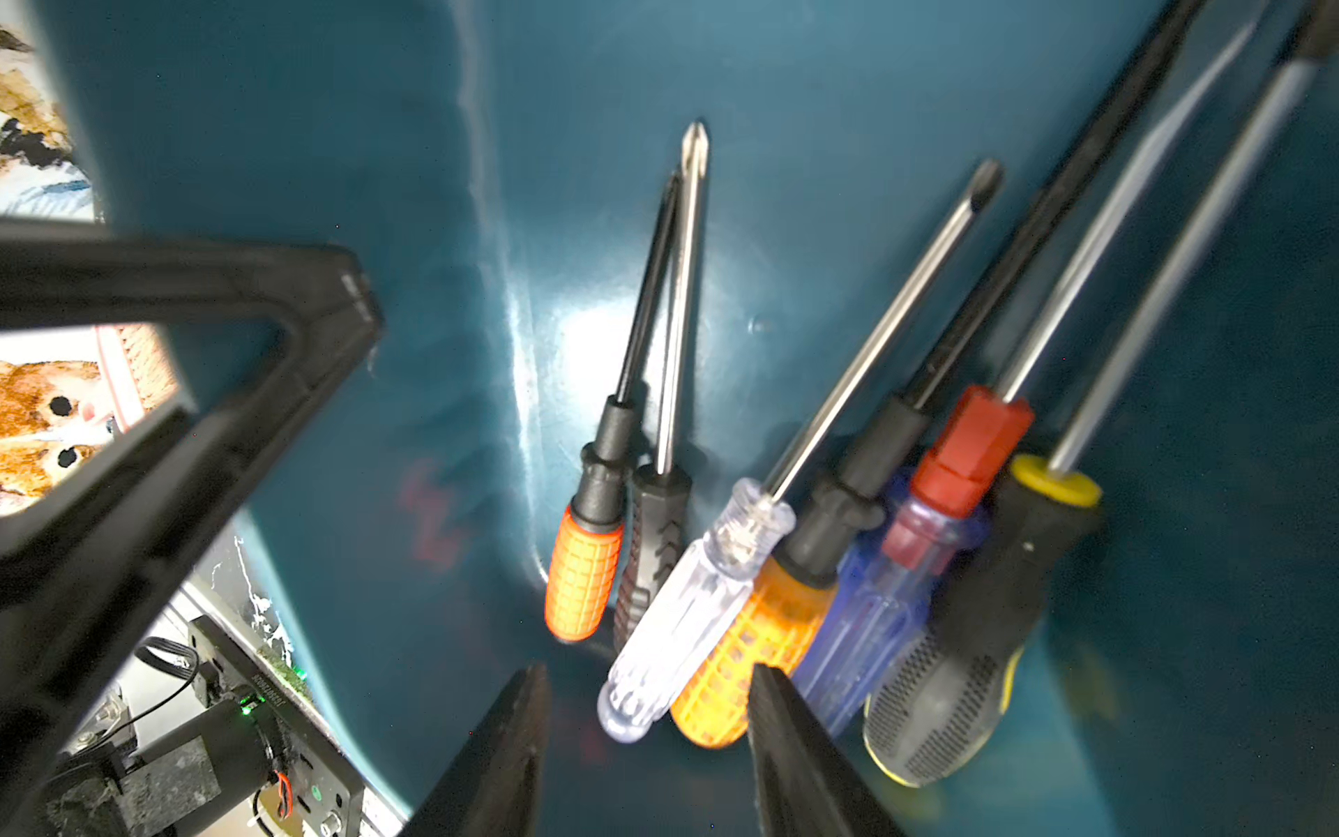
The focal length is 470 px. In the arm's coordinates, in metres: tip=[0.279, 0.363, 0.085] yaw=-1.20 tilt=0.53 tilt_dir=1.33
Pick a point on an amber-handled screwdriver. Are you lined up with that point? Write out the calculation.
Amber-handled screwdriver: at (768, 631)
Going straight down, the gripper lands at: (691, 635)
Gap right in the image ≈ 0.017 m
Gap up in the image ≈ 0.003 m
Image right, in the arm's axes = (cos(yaw), sin(yaw)) = (cos(-1.20), sin(-1.20)) = (0.362, -0.932)
Image up, in the arm's axes = (-sin(yaw), cos(yaw)) = (0.932, 0.362)
Move = gap right · image right + gap up · image up = 0.017 · (0.362, -0.932) + 0.003 · (0.932, 0.362) = (0.009, -0.015) m
Goal = tip + move = (0.279, 0.363) + (0.009, -0.015) = (0.288, 0.348) m
Length of the move = √(0.009² + (-0.015)²) = 0.017 m
Lined up (within 0.02 m)? 0.017 < 0.02, so yes
